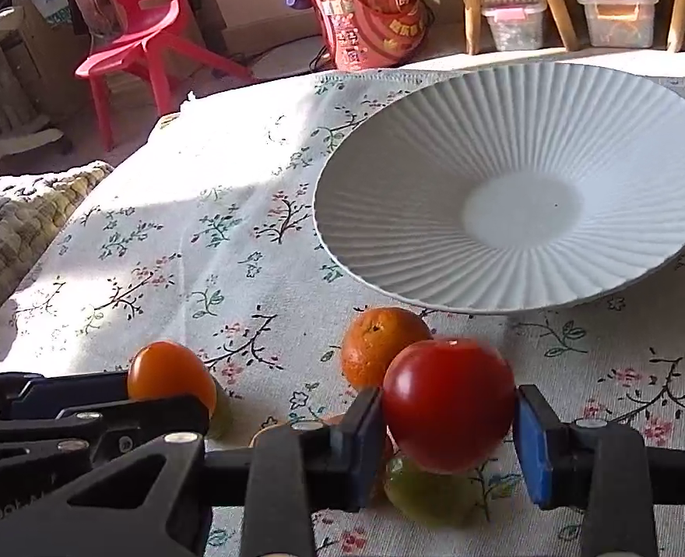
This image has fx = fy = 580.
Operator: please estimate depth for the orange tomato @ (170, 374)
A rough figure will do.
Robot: 19 cm
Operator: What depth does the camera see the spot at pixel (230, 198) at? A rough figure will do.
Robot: 42 cm
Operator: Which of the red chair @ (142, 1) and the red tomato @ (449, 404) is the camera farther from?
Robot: The red chair
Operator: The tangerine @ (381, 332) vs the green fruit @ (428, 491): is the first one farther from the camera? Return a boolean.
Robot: True
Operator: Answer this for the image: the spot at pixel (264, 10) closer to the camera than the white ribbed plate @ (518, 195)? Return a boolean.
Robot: False
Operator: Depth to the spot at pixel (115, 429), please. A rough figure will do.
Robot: 15 cm
